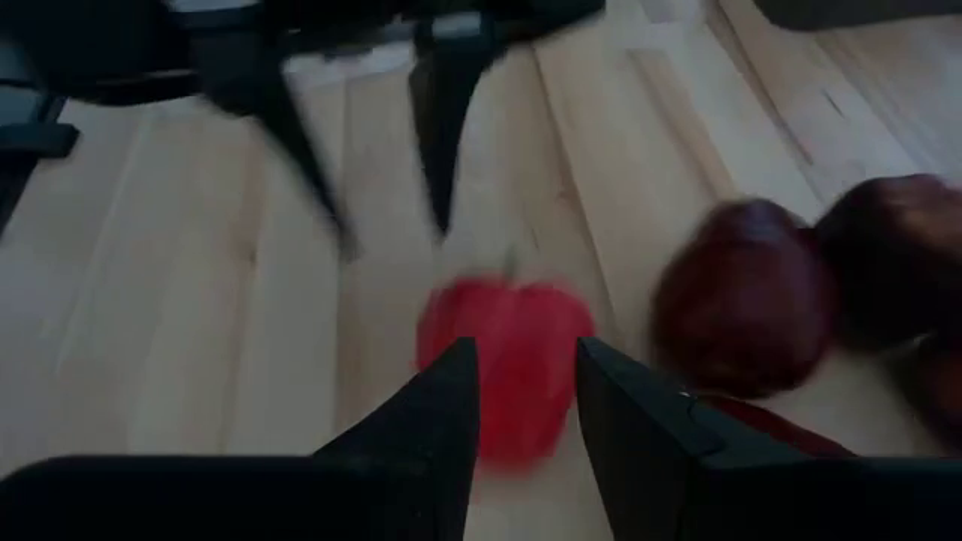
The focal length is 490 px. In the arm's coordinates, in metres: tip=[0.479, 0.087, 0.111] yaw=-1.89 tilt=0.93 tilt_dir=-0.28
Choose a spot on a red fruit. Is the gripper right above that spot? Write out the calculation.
Red fruit: at (743, 313)
Going straight down, the gripper lands at: (526, 464)
Offset right in the image ≈ 0.086 m
Offset up in the image ≈ 0.045 m
Image right, in the arm's axes = (cos(yaw), sin(yaw)) = (cos(-1.89), sin(-1.89)) = (-0.314, -0.949)
Image up, in the arm's axes = (-sin(yaw), cos(yaw)) = (0.949, -0.314)
Move = offset right × image right + offset up × image up = 0.086 × (-0.314, -0.949) + 0.045 × (0.949, -0.314) = (0.016, -0.096) m
Goal = tip + move = (0.479, 0.087) + (0.016, -0.096) = (0.495, -0.009) m
Length of the move = √(0.016² + (-0.096)²) = 0.097 m
Lined up (within 0.02 m)? 0.097 ≥ 0.02, so no
